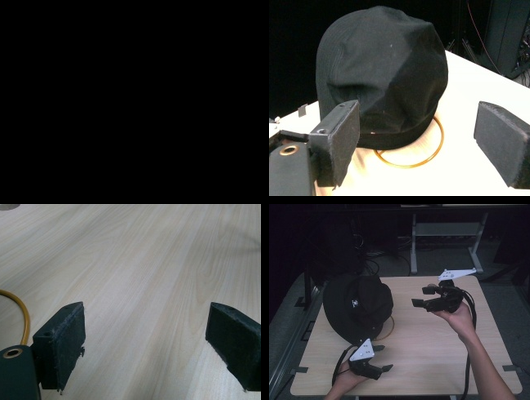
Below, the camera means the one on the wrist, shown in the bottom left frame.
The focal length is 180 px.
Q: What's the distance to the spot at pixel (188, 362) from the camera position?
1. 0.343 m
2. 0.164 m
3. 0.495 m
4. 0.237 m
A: 2. 0.164 m
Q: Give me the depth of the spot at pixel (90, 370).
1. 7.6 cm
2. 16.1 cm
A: 2. 16.1 cm
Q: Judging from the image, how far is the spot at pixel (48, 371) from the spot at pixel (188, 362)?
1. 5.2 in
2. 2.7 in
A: 1. 5.2 in
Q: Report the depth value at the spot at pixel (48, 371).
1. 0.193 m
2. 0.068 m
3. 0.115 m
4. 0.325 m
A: 2. 0.068 m
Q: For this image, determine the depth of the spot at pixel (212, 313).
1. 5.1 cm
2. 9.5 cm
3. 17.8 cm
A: 2. 9.5 cm
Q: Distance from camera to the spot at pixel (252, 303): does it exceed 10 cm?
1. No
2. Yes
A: 2. Yes
